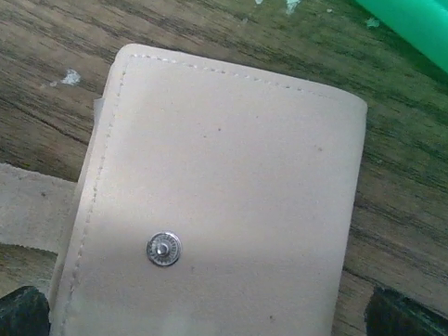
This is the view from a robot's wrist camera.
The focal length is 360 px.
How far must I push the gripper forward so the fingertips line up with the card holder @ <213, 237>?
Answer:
0.7 centimeters.
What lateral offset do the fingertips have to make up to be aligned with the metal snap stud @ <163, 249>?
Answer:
1.2 centimeters left.
